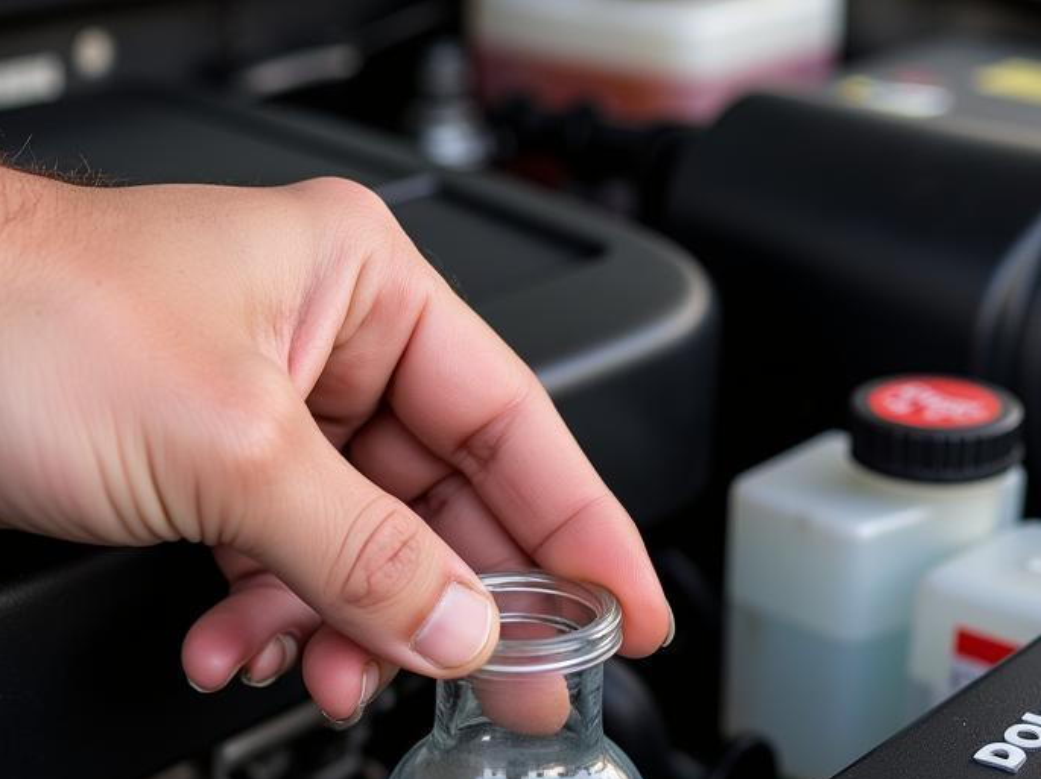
which is larger the black reservoir cap @ <935, 427> or the white fluid bottle @ <857, 561>
The white fluid bottle
The black reservoir cap @ <935, 427> is how far from the camera in m? A rough figure will do.
0.80m
please estimate depth for the white fluid bottle @ <857, 561>
In m, please. A rough figure will do.
0.80m
Let me check the distance from the white fluid bottle @ <857, 561> to the black reservoir cap @ <935, 427>. In m, please. A rough figure will do.
0.04m
